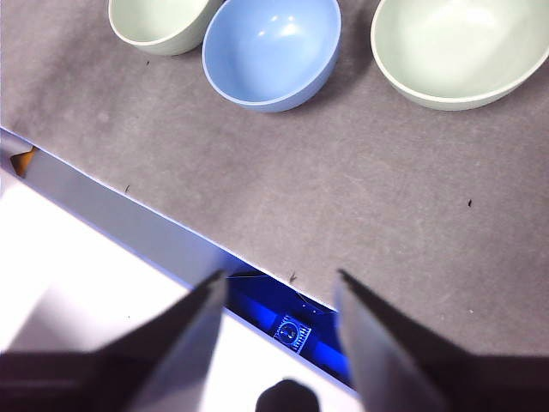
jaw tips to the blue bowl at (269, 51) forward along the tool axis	33 cm
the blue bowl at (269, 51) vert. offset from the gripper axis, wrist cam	8 cm up
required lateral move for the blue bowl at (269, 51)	Left
